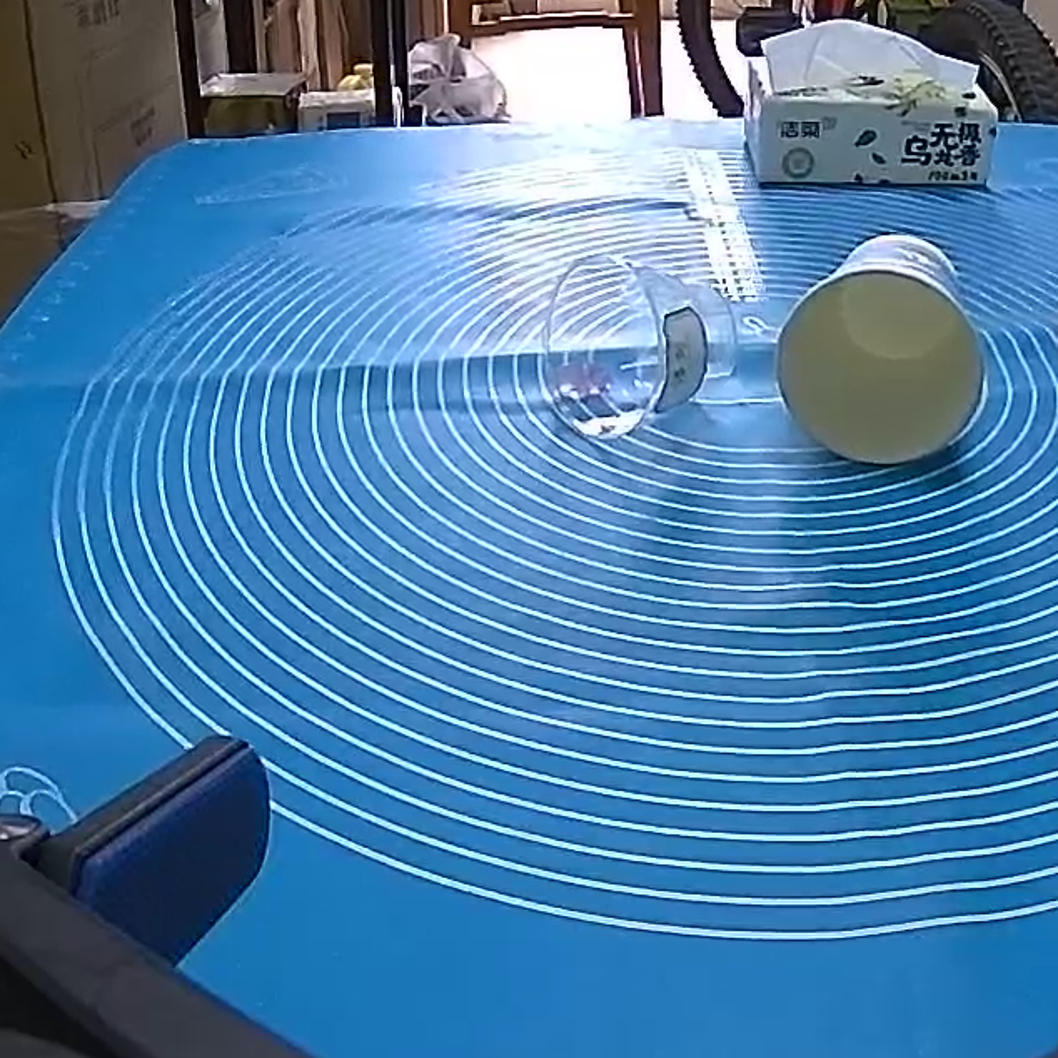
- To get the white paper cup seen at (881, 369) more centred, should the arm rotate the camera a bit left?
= no
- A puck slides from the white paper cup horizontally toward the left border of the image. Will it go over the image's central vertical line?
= yes
